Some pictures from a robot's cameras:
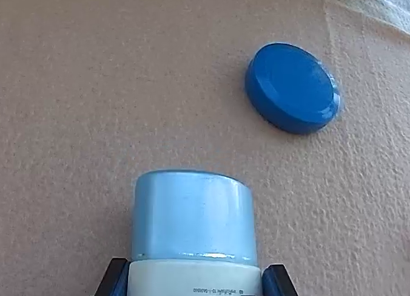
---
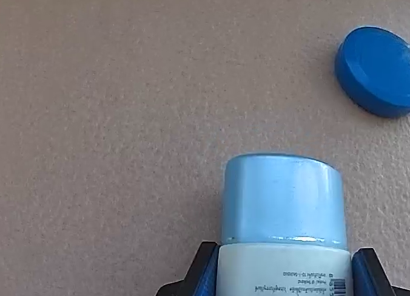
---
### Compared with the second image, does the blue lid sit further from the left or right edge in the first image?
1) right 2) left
1)

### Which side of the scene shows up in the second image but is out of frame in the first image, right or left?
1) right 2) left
2)

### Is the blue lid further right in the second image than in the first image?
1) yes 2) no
1)

